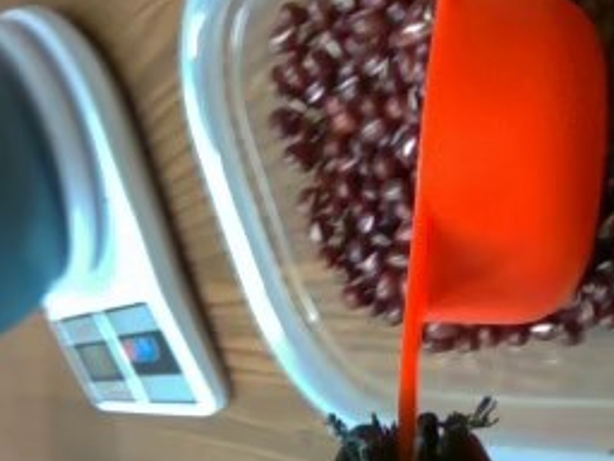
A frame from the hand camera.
Input: How far away does the point at [58, 207] sit from the point where this was shot?
Output: 0.372 m.
Input: How far away does the point at [507, 426] sit from the point where this was shot?
Output: 0.142 m.
Input: How far away does the point at [8, 373] sit from the point where this was shot?
Output: 0.713 m.
Input: How far away does the point at [312, 219] sit from the point where this was shot?
Output: 0.196 m.
